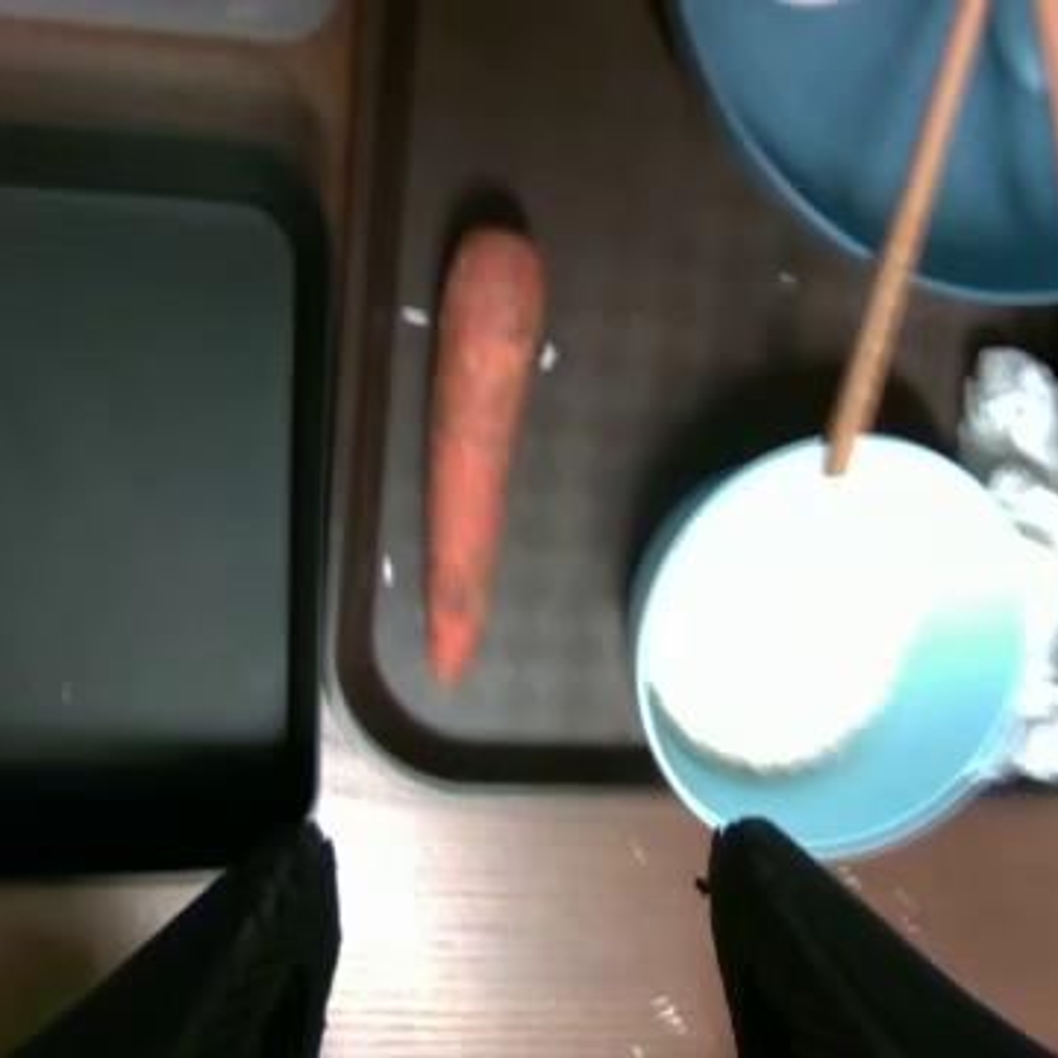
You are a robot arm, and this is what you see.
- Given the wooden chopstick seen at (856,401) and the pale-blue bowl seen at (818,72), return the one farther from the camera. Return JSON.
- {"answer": "pale-blue bowl"}
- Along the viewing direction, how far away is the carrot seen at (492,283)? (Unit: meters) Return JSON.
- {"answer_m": 0.249}
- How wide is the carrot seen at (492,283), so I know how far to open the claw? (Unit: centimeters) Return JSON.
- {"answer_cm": 2.2}
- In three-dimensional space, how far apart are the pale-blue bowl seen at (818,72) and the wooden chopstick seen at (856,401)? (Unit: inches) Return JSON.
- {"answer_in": 4.3}
